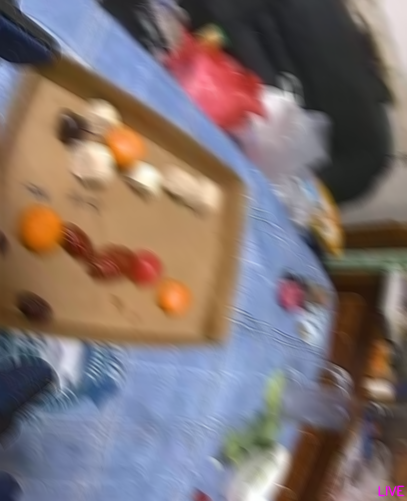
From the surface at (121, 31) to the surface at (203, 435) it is 50.7 cm.
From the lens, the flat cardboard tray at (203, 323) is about 42.1 cm away.
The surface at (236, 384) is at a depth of 49.5 cm.
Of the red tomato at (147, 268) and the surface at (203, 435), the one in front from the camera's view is the red tomato at (147, 268).
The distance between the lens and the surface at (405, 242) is 142.7 cm.
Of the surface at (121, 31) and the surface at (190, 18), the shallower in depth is the surface at (121, 31).
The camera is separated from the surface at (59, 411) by 27.2 cm.
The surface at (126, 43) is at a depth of 30.8 cm.
